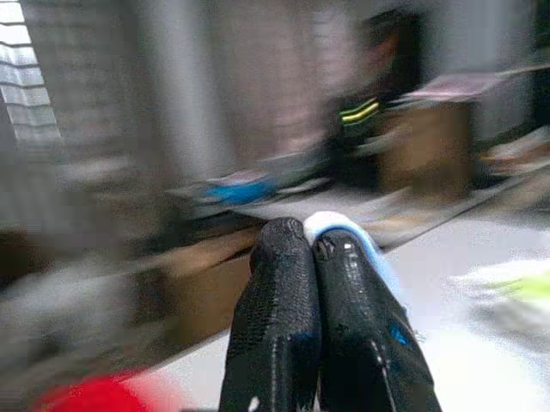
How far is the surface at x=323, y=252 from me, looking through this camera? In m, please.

Approx. 0.080m

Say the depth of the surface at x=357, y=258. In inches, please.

Approx. 3.0in

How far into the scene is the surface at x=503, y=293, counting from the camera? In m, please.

Approx. 0.576m

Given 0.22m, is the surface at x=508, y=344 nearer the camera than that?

No

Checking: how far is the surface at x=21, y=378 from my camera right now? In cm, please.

Approx. 91.8cm

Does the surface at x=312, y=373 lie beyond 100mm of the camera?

No

